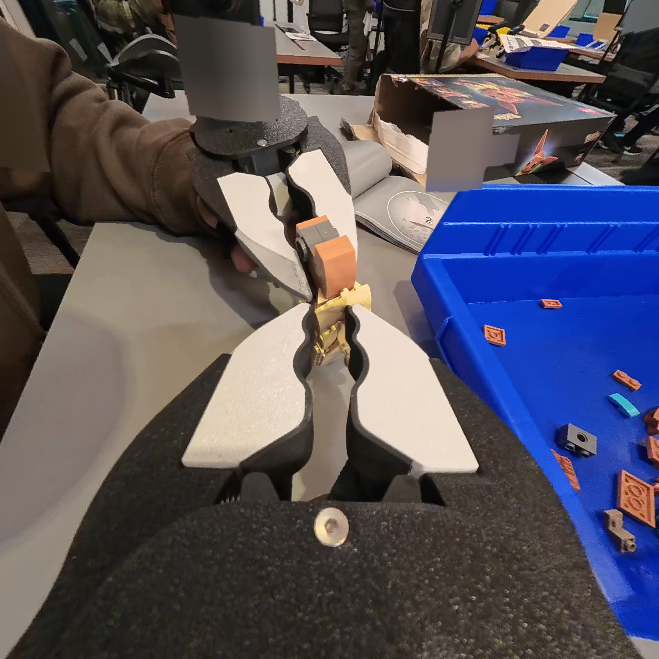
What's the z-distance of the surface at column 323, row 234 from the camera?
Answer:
5.4 inches
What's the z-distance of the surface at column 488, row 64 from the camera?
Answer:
68.8 inches
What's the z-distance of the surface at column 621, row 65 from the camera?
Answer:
92.0 inches
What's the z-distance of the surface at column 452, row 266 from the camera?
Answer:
8.9 inches
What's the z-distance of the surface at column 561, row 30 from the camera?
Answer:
120.1 inches
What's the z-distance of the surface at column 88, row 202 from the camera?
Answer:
11.3 inches
